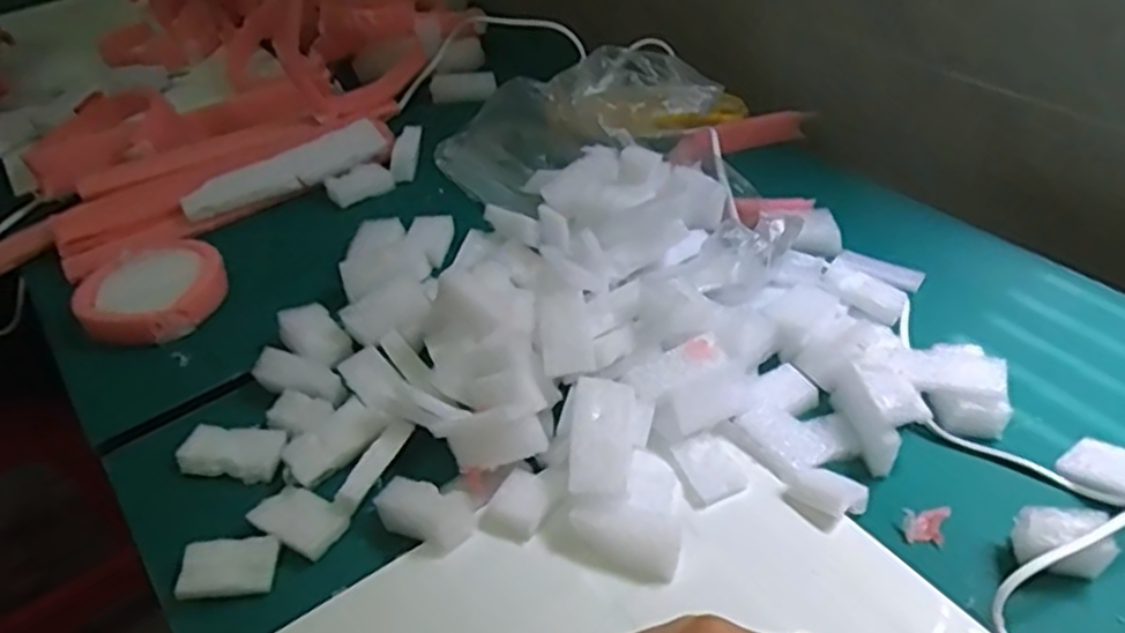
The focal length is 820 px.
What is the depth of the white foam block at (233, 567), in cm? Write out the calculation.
Opposite edges: (180, 570), (276, 563)
True size ≈ 5.1 cm
Size in the image = √((276 - 180)² + (570 - 563)²) = 96 px
Depth = focal length × true size / size in the image = 820 × 5.1 / 96 = 43.6 cm
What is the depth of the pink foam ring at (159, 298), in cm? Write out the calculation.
Opposite edges: (74, 315), (227, 275)
True size ≈ 11.6 cm
Size in the image = √((227 - 74)² + (315 - 275)²) = 158 px
Depth = focal length × true size / size in the image = 820 × 11.6 / 158 = 60.2 cm
